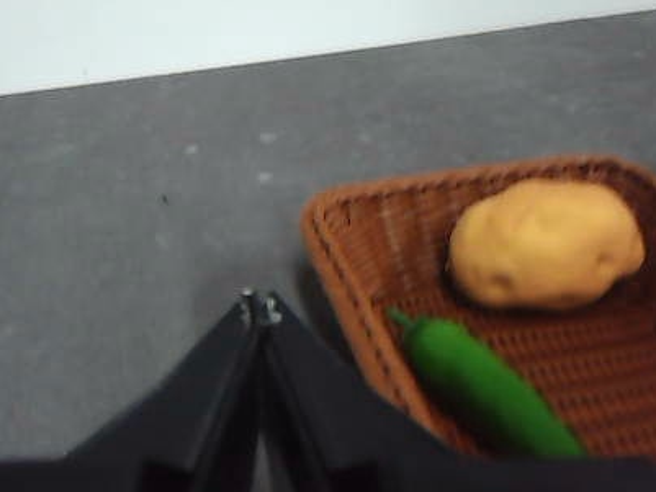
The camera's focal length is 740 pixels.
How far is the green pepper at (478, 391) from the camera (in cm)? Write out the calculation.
Actual size ≈ 3.2 cm
Endpoints: (455, 418), (505, 362)
Apparent size = √((505 - 455)² + (418 - 362)²) = 75 px
Depth = focal length × actual size / apparent size = 740 × 3.2 / 75 = 31.6 cm
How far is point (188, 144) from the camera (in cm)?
63.3
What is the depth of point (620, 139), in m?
0.584
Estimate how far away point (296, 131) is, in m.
0.643
